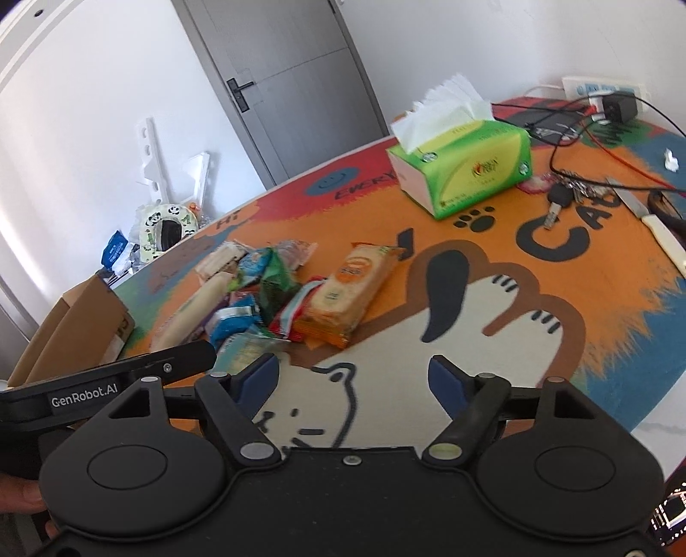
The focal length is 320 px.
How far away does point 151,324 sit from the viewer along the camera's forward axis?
388 millimetres

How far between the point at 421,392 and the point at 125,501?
0.171 metres

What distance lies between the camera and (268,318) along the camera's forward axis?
0.279m

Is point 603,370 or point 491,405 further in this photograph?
point 603,370

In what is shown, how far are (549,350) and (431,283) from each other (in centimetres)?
10.9

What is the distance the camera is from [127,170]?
1613 millimetres

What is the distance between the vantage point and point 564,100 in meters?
0.487

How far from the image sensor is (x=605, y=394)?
129 mm

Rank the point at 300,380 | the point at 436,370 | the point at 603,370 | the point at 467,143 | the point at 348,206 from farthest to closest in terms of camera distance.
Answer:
the point at 348,206, the point at 467,143, the point at 300,380, the point at 603,370, the point at 436,370

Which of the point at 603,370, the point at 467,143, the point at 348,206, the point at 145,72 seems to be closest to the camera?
the point at 603,370

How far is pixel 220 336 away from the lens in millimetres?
268

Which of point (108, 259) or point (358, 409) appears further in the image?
point (108, 259)

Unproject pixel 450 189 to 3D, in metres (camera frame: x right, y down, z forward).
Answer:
(0.095, -0.089, 0.288)

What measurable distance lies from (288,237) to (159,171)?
176.2 cm

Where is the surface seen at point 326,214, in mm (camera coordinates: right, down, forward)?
(-34, -92, 422)

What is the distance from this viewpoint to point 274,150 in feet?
6.025

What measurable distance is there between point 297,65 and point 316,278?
6.061ft

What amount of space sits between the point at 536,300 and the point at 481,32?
86.4cm

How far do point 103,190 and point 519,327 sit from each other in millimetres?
2366

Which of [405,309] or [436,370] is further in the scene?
[405,309]

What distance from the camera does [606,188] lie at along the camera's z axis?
24.5 centimetres

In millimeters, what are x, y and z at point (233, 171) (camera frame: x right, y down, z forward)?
(-737, -697, 1836)

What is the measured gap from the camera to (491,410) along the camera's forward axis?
71 mm
